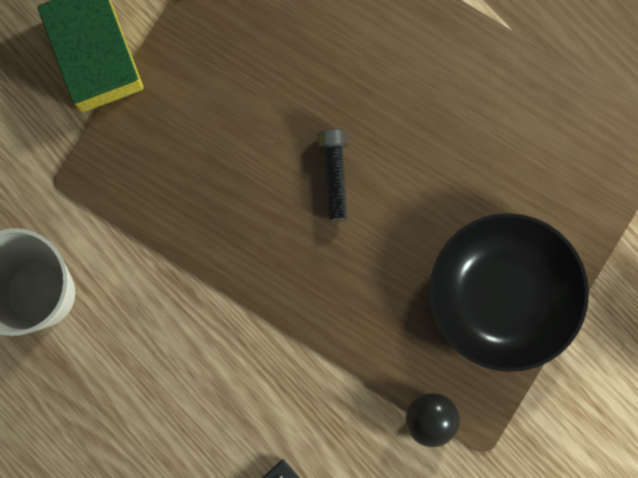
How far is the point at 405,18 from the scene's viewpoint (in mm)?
1152

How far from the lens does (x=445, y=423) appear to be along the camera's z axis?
3.504ft

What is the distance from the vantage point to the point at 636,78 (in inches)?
79.59

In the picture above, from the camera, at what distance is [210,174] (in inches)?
44.74

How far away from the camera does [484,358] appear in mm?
1092

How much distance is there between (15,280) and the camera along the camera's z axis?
1.125m

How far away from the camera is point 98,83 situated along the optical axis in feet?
3.635

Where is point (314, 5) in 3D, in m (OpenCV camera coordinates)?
(-0.004, -0.195, 1.154)

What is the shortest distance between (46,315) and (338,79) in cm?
30.8

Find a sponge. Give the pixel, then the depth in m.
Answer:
(90,51), 1.111 m

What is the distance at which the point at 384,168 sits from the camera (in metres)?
1.136

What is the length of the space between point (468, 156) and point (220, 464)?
1.055 feet

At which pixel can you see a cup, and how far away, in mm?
[32,283], 1125 mm

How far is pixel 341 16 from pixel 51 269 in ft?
1.045

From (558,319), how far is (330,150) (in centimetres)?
22.8

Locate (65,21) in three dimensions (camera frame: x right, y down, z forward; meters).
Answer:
(-0.204, -0.176, 1.115)
